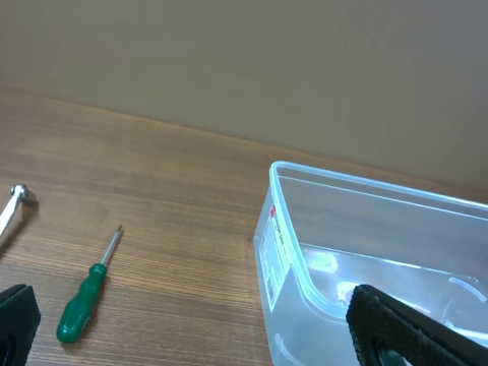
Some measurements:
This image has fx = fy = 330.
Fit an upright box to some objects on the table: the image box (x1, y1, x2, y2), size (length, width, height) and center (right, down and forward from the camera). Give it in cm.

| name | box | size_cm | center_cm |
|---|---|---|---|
| green screwdriver | [57, 225, 123, 344] | [9.0, 1.8, 1.6] | [-12.5, 9.1, 25.6] |

